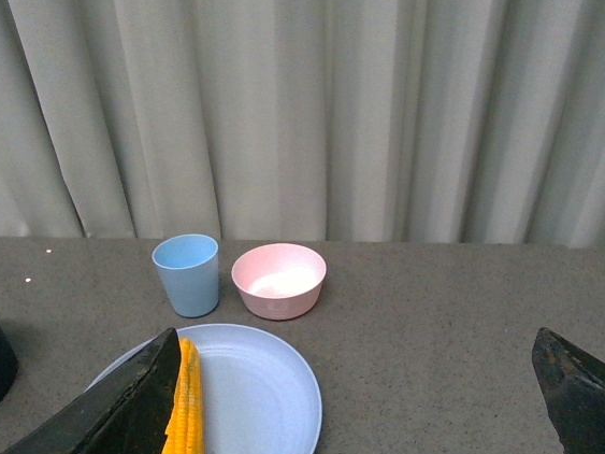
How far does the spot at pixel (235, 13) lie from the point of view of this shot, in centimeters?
53.9 cm from the camera.

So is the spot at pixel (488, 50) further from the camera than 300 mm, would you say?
Yes

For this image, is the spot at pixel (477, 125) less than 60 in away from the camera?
Yes

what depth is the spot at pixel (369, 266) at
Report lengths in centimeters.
I'd say 62.7 cm.

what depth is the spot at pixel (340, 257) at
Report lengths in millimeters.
Depth: 650 mm.

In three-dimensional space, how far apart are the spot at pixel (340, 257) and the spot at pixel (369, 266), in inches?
Estimated: 1.9 in.

